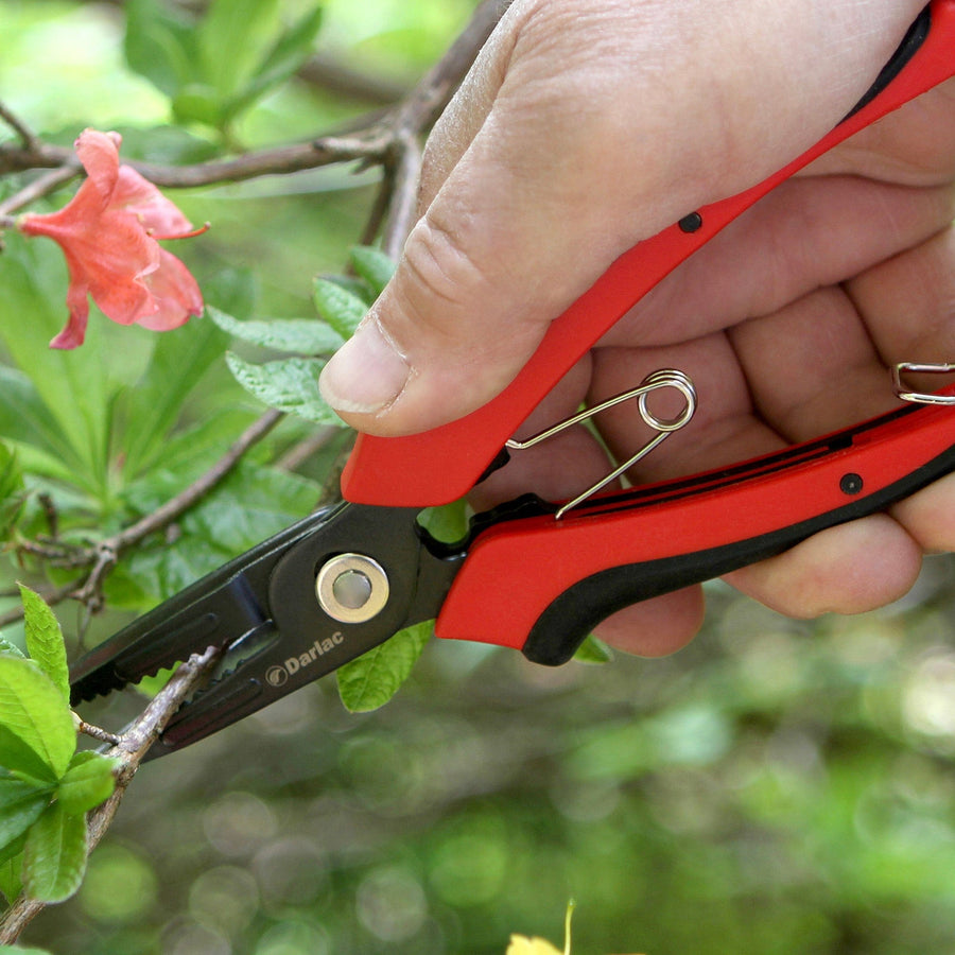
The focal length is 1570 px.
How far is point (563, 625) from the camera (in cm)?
27.4
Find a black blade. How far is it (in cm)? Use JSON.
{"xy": [276, 619], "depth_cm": 26.6}
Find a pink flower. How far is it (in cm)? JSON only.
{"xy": [118, 246], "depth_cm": 26.7}
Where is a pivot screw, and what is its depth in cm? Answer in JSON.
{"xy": [351, 588], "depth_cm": 26.6}
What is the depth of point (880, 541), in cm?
27.3
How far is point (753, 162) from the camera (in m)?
0.24
